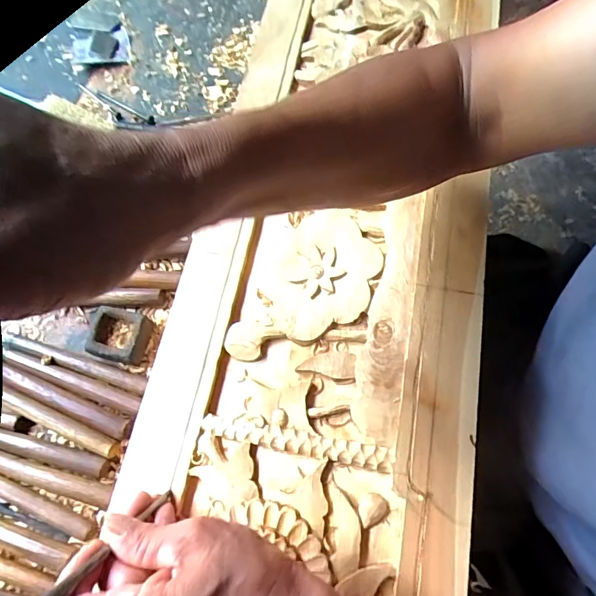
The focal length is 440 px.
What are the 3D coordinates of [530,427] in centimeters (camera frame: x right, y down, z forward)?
(19.3, 10.8, 36.7)

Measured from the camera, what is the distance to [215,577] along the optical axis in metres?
0.23

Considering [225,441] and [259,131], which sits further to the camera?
[225,441]

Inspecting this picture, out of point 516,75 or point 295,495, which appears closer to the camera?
point 516,75

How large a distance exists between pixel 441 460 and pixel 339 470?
7.4 cm

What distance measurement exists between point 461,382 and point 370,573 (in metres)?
0.15

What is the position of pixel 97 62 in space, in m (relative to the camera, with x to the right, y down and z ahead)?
(-0.244, -0.287, 0.539)

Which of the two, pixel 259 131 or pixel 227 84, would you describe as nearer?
pixel 259 131

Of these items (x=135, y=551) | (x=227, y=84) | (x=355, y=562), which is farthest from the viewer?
(x=227, y=84)

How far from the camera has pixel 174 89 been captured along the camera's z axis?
1.715 feet

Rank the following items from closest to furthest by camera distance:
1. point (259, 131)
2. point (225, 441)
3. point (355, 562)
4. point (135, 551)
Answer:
1. point (259, 131)
2. point (135, 551)
3. point (355, 562)
4. point (225, 441)

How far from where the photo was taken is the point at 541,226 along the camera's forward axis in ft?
3.10

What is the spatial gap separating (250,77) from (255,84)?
11 mm

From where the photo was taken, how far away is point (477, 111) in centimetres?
27.7

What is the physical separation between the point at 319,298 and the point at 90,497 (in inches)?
9.85

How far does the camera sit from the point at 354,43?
0.47 meters

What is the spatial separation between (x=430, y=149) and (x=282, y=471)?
25.1cm

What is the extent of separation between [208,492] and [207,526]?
0.246 feet

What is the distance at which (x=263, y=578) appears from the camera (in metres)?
0.24

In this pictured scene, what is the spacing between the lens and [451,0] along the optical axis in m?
0.48

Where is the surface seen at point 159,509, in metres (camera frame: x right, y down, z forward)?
(-0.095, 0.145, 0.304)

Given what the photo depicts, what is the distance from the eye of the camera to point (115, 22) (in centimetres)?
55.6

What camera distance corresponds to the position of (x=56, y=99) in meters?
0.48
